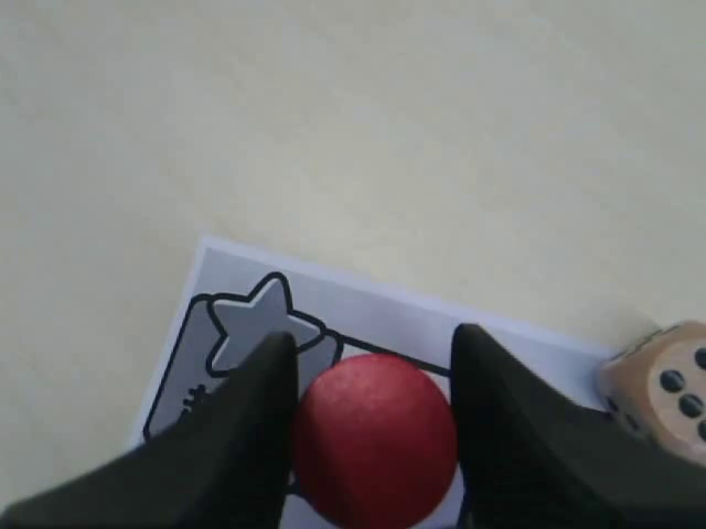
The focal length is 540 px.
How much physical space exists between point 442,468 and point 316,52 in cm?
15.5

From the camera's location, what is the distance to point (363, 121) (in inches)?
7.63

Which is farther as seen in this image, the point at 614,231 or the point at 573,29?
the point at 573,29

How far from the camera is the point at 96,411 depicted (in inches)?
7.08

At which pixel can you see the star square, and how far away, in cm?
[247,331], 18.0 cm

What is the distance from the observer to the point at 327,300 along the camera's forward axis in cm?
17.8

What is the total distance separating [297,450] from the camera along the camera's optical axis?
107 mm

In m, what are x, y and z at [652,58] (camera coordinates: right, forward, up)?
(0.101, 0.185, 0.062)

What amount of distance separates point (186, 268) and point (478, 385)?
0.123 m

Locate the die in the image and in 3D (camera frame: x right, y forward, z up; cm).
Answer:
(662,379), at (7.3, 13.0, -3.2)

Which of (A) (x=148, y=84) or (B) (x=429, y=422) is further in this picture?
(A) (x=148, y=84)

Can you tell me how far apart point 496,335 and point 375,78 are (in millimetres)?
100

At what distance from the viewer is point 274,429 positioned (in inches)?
3.72

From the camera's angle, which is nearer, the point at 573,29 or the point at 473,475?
the point at 473,475

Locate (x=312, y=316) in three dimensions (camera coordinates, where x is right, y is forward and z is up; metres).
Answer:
(-0.013, 0.178, -0.024)

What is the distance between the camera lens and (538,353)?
16.4 cm

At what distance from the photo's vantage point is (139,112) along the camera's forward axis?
0.682 feet

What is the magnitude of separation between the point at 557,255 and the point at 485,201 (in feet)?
0.092

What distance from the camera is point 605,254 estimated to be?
16.9 cm
